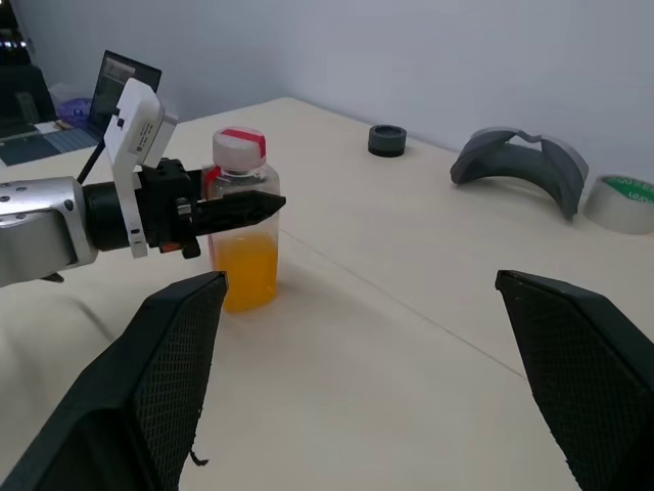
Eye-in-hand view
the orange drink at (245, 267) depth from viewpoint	36.1 cm
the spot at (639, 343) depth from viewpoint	6.4 cm
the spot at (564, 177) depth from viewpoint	51.0 cm
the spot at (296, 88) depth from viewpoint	91.6 cm
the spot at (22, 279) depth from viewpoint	24.9 cm
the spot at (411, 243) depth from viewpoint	48.5 cm
